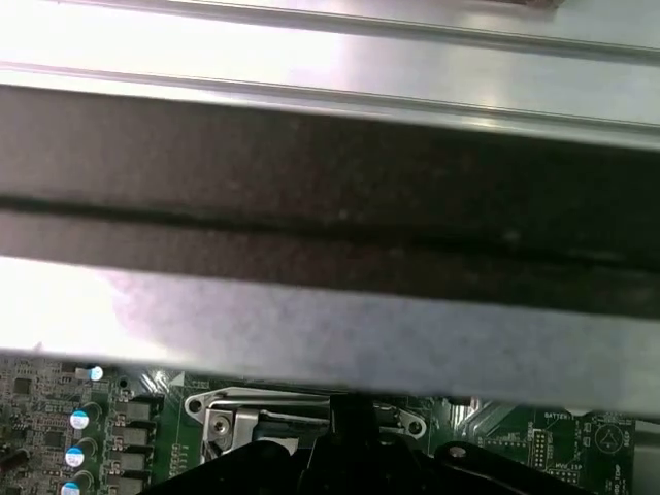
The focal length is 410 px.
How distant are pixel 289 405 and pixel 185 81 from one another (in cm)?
16.5

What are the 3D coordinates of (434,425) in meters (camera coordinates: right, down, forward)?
(0.046, 0.074, 0.174)

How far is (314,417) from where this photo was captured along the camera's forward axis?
171 millimetres

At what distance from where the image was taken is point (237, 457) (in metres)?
0.10

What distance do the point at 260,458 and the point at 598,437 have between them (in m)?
0.16

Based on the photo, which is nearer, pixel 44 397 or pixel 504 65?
pixel 44 397

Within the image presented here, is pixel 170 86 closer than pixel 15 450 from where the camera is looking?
No

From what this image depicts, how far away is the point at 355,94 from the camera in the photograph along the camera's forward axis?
0.681 feet

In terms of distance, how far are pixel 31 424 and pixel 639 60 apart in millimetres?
338

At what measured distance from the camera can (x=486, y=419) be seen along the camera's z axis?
175 millimetres

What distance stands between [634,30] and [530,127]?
0.242 feet

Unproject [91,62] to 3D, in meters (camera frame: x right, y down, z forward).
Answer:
(-0.120, -0.096, 0.205)

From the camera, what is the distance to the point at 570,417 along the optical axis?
17.5 cm

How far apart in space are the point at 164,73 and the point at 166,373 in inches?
5.78

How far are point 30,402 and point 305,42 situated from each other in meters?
0.21

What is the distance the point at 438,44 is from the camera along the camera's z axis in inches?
8.18

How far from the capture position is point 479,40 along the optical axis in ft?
0.68

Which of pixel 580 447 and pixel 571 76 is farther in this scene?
pixel 571 76

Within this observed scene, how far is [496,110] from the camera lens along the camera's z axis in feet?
0.68

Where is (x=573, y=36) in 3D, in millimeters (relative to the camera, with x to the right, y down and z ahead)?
(127, -111, 209)

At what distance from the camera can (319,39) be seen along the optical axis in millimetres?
207
